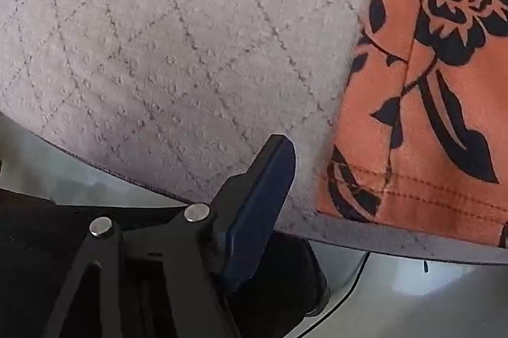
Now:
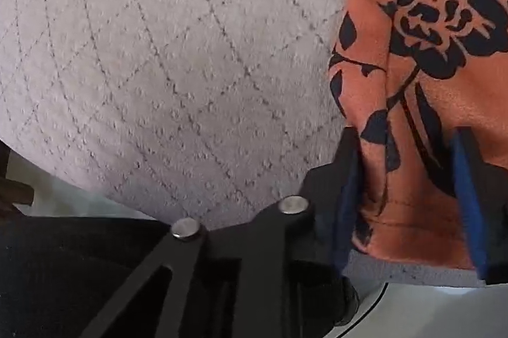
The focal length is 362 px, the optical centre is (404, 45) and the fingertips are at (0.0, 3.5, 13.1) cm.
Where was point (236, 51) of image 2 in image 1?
[264, 11]
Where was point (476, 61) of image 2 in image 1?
[494, 40]
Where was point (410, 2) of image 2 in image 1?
out of view
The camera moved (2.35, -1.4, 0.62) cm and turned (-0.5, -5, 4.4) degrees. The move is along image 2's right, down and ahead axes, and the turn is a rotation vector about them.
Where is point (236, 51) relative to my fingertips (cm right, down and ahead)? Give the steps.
In image 1: (264, 11)
Lens distortion: too large to triangulate
Depth ≈ 13.8 cm
Right of the camera ≈ -6.9 cm
Down from the camera ≈ 0.2 cm
Offset = (right, down, depth) - fingertips = (-6.9, 0.2, 13.8) - (0.0, 3.5, 13.1) = (-6.9, -3.3, 0.7) cm
Between the fingers? no
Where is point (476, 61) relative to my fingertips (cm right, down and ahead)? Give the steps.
In image 1: (494, 40)
Lens distortion: small
Corrected for the turn = (494, 40) rotated by (0.5, 5, -4.4) degrees = (528, 28)
Shift in x = 528 - 476 = 52 px
Pixels from centre = 528 - 404 = 124 px
Depth = (focal length · move right - pixels from centre · move ahead) / shift = (362 · 2.35 - 124 · 0.62) / 52 = (850.7 - 76.88) / 52 = 773.82 / 52 = 14.9 cm
Right of the camera = (x - centre x) · depth / focal length = (476 - 404) · 14.9 / 362 = 3.0 cm
Down from the camera = (y - centre y) · depth / focal length = (61 - 45) · 14.9 / 362 = 0.7 cm
Offset = (right, down, depth) - fingertips = (3.0, 0.7, 14.9) - (0.0, 3.5, 13.1) = (3.0, -2.8, 1.8) cm
Between the fingers? no
